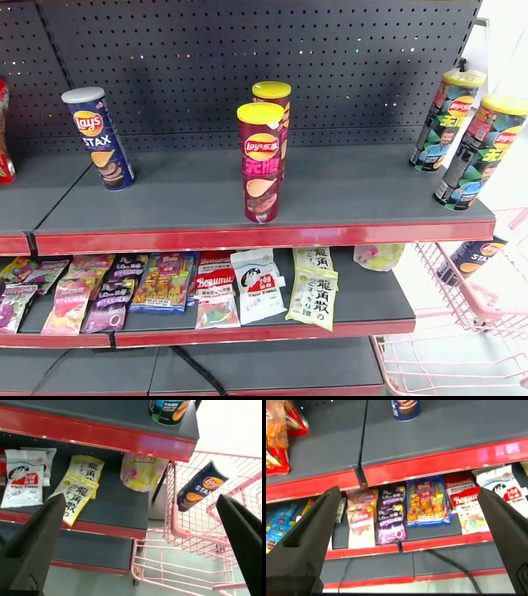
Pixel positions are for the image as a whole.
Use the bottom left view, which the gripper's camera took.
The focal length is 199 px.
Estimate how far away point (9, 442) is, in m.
0.777
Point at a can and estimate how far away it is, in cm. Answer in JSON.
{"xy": [202, 486], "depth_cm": 52.0}
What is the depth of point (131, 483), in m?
0.744
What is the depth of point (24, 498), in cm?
66.9
